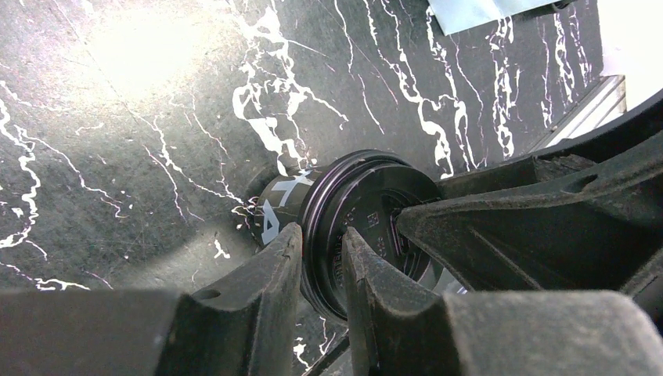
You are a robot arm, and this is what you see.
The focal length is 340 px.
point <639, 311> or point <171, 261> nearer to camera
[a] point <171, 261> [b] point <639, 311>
b

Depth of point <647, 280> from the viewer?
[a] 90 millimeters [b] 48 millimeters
a

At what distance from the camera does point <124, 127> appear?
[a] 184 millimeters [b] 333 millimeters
a

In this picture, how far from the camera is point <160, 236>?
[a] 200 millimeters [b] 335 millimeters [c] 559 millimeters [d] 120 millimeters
a

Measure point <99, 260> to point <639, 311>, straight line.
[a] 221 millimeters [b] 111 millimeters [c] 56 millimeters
a

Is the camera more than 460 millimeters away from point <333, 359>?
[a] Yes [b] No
b

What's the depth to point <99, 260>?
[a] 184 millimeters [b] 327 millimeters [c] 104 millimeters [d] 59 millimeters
a

